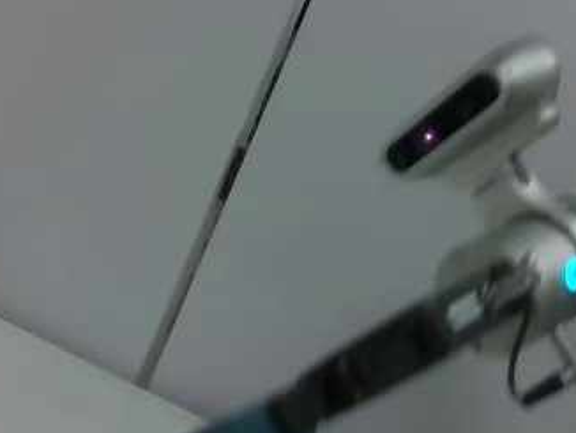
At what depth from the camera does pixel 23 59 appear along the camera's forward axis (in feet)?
2.811

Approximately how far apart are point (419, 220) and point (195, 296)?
7.17 inches

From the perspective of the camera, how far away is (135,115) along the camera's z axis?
2.774ft

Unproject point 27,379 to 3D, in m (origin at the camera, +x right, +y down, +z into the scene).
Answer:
(-0.181, 0.113, 0.735)

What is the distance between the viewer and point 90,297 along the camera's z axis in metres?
0.852

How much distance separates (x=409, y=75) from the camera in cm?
81.8

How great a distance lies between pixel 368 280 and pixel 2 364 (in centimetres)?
28.0

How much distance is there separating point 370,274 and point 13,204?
0.292 meters

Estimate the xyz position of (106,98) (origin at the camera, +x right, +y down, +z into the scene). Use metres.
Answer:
(-0.143, -0.094, 0.848)

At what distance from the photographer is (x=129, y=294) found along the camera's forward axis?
0.848 metres

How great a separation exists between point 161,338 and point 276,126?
0.189 m

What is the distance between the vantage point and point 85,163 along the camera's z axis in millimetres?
852

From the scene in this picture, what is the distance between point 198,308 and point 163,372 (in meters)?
0.058

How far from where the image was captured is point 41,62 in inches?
33.65

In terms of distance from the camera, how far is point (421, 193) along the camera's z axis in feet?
2.686

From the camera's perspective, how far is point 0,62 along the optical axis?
859 mm

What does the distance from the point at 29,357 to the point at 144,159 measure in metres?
0.181

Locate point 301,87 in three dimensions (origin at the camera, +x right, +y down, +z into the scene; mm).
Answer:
(10, -98, 829)
